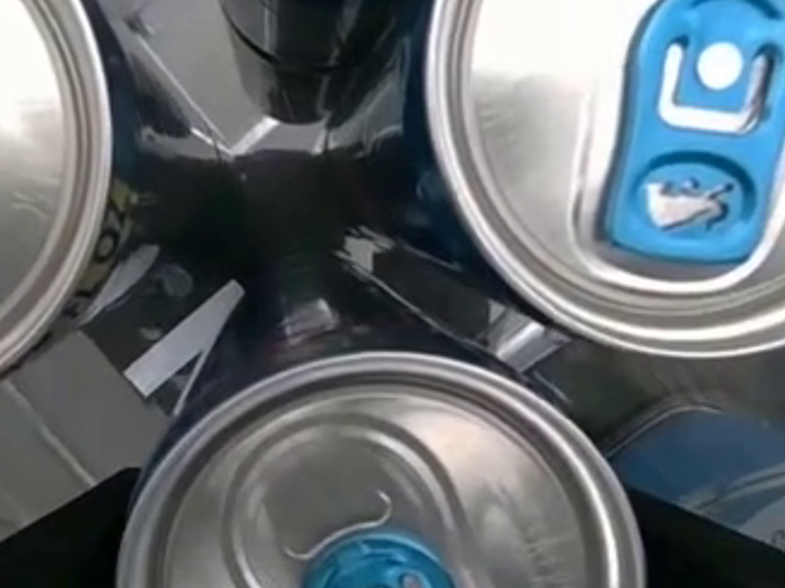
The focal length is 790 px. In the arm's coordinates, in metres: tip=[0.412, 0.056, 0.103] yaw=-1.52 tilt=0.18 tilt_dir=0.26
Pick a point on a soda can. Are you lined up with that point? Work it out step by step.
Soda can: pixel (376, 572)
Going straight down, the gripper lands at: (362, 488)
Gap right in the picture ≈ -0.001 m
Gap up in the picture ≈ 0.004 m
Picture right, in the arm's axes = (cos(yaw), sin(yaw)) = (cos(-1.52), sin(-1.52)) = (0.051, -0.999)
Picture up, in the arm's axes = (-sin(yaw), cos(yaw)) = (0.999, 0.051)
Move = gap right · picture right + gap up · picture up = -0.001 · (0.051, -0.999) + 0.004 · (0.999, 0.051) = (0.004, 0.001) m
Target = tip + move = (0.412, 0.056) + (0.004, 0.001) = (0.416, 0.057) m
Distance to move = √(0.004² + 0.001²) = 0.004 m
Lined up (within 0.02 m)? 0.004 < 0.02, so yes
